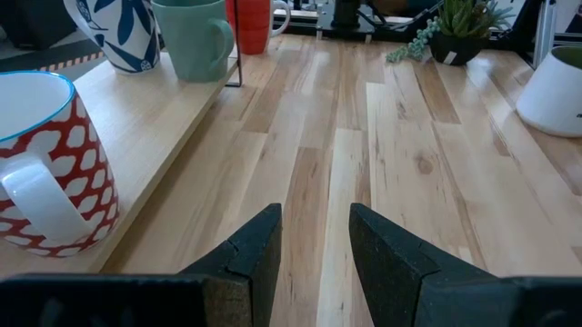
**Question:** Someone who gets it right says the red-patterned mug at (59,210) is on which side of the gripper in the camera view, left or right?
**Answer:** Left.

**Question:** Would taping a card over the left half of the image leave the red-patterned mug mostly uncovered?
**Answer:** No.

**Question:** Which border of the image, left or right, is nearer to the white handle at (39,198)?
**Answer:** Left.

